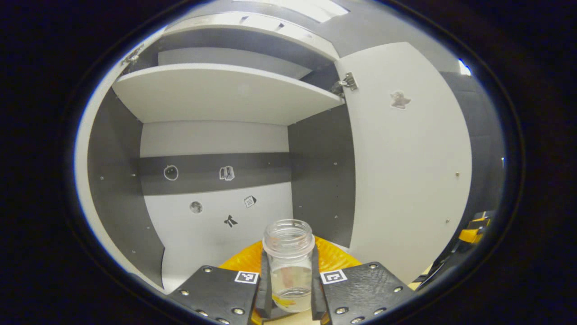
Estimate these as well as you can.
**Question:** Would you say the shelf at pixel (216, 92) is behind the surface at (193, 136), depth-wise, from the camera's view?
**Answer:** no

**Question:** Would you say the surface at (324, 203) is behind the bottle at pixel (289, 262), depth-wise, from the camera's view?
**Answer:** yes

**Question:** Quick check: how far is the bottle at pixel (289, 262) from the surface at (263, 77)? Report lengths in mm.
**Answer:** 297 millimeters

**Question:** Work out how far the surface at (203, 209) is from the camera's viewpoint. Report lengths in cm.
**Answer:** 35.9 centimeters

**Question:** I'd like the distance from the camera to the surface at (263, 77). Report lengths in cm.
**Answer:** 21.7 centimeters

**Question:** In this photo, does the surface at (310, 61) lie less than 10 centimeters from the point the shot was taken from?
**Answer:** no

